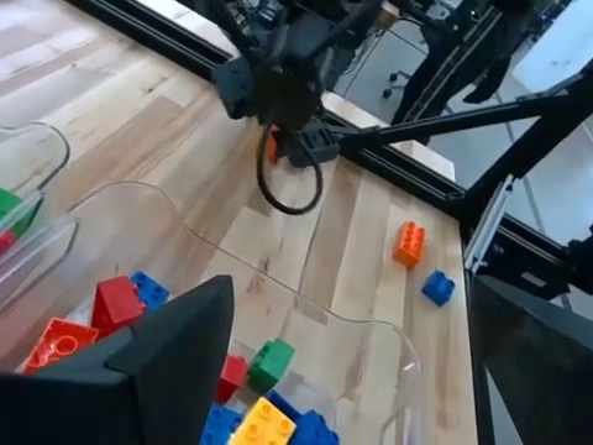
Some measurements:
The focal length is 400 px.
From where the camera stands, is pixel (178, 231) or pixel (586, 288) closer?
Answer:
Pixel (178, 231).
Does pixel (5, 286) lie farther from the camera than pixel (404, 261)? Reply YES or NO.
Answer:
NO.
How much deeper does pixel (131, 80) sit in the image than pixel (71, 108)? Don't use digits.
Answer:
Seven centimetres.
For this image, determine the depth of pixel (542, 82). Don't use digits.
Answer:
Four hundred sixty-one centimetres.
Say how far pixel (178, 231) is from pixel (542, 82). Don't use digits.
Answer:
Five hundred forty-eight centimetres.
